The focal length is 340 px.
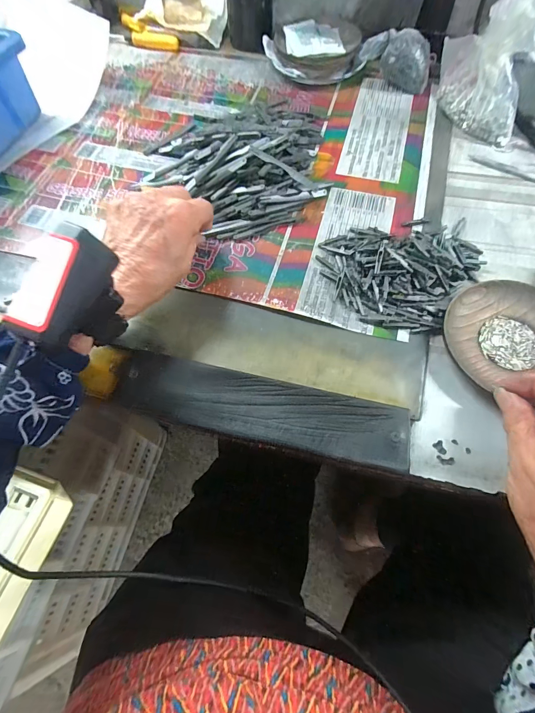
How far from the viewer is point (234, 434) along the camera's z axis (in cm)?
25.1

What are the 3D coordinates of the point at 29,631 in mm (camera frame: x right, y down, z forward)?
(-349, 405, 499)

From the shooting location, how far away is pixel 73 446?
1.623 feet

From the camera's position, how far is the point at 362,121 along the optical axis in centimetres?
42.7

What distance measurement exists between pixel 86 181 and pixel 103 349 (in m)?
0.224

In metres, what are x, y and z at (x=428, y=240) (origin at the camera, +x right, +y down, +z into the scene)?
(0.149, -0.107, 0.314)

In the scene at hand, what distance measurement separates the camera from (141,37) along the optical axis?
505mm

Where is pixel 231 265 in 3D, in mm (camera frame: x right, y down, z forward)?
(-35, -88, 330)

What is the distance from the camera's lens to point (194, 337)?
0.295 metres

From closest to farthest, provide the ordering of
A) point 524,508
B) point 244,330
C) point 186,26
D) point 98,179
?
point 524,508, point 244,330, point 98,179, point 186,26

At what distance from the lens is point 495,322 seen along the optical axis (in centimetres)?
29.5

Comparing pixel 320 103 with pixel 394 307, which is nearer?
pixel 394 307

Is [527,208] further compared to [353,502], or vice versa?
[353,502]

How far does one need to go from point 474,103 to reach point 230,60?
34.1 cm

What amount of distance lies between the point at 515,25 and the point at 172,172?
374 mm

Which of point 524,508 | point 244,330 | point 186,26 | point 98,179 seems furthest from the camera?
point 186,26

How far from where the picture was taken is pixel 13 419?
217 millimetres

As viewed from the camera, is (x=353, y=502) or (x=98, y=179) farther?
(x=353, y=502)

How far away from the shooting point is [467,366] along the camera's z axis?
0.274m

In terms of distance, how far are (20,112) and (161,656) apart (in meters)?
0.586

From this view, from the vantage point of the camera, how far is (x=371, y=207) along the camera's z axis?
0.362 metres

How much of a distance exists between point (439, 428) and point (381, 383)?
0.054 metres

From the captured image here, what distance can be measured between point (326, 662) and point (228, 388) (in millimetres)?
237
